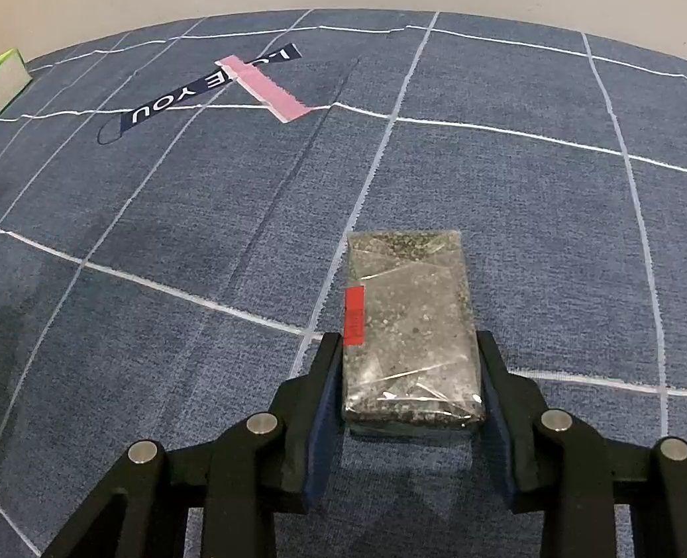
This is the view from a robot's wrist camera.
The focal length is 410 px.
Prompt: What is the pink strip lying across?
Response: The pink strip is lying across a dark ribbon with white letters.

Prompt: Between the foil-wrapped bar at (410, 323) and the point at (440, 163), how far is it? Roughly is fine.
Response: About 4 inches apart.

Prompt: Which sits further from the lens, the foil-wrapped bar at (410, 323) or the point at (144, 165)?
Response: Farther: the point at (144, 165)

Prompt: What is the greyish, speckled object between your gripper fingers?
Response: It is a rectangular block or bar wrapped in clear, shiny plastic.

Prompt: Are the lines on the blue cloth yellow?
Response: No, they are white.

